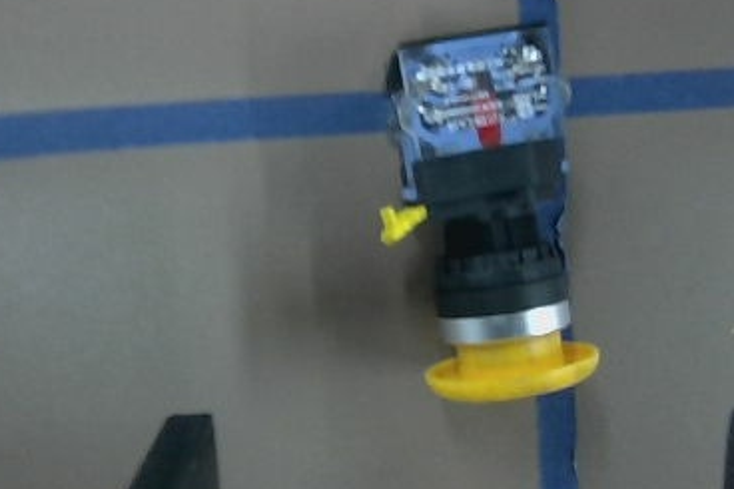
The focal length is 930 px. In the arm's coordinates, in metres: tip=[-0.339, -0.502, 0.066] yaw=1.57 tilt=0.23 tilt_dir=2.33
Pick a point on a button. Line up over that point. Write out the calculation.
Button: at (487, 236)
Going straight down, the gripper lands at: (409, 370)
Offset right in the image: about 0.013 m
Offset up in the image: about 0.034 m
Image right, in the arm's axes = (cos(yaw), sin(yaw)) = (cos(1.57), sin(1.57)) = (0.001, 1.000)
Image up, in the arm's axes = (-sin(yaw), cos(yaw)) = (-1.000, 0.001)
Move = offset right * image right + offset up * image up = 0.013 * (0.001, 1.000) + 0.034 * (-1.000, 0.001) = (-0.034, 0.013) m
Goal = tip + move = (-0.339, -0.502) + (-0.034, 0.013) = (-0.373, -0.489) m
Distance to move = sqrt((-0.034)^2 + 0.013^2) = 0.036 m
Lined up already (within 0.02 m)? 0.036 >= 0.02, so no
